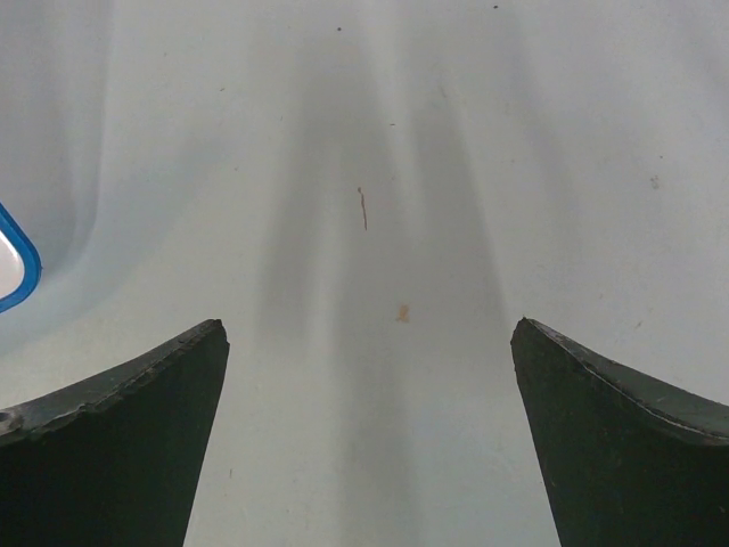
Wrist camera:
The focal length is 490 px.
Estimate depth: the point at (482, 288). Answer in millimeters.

Around 221 mm

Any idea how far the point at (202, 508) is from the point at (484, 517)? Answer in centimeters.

Around 11.1 cm

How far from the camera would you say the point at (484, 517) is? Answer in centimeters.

Around 18.1 cm

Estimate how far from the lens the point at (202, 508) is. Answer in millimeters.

Around 195 mm

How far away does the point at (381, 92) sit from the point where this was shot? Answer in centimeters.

Around 27.9 cm

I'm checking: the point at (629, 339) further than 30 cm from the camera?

Nope

